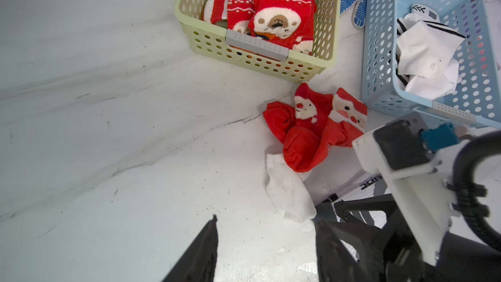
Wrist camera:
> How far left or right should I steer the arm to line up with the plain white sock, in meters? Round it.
0.03 to the right
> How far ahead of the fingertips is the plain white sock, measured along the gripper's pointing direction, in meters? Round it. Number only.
0.13
